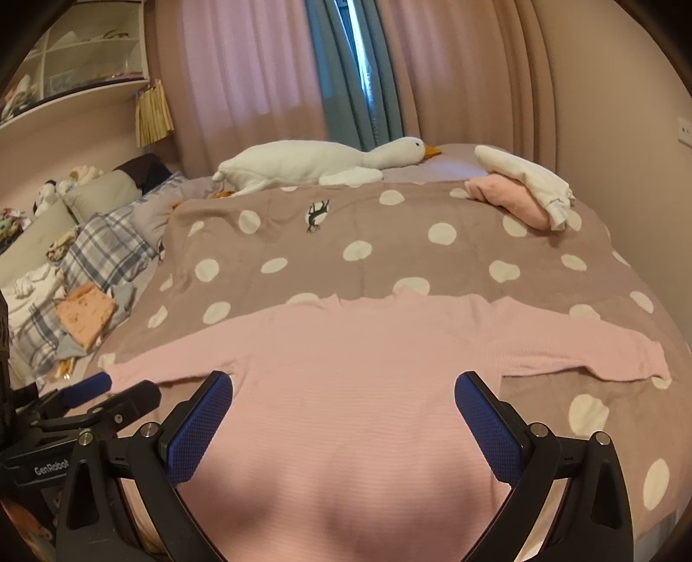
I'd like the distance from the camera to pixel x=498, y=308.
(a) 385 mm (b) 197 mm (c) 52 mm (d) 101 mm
a

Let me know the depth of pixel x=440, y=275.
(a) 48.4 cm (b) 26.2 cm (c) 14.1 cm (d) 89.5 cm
a

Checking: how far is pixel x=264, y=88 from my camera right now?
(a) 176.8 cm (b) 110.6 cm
b

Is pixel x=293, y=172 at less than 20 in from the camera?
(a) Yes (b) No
b

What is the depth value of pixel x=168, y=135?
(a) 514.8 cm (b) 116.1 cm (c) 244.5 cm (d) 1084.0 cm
b

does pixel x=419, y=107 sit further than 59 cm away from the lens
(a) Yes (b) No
a

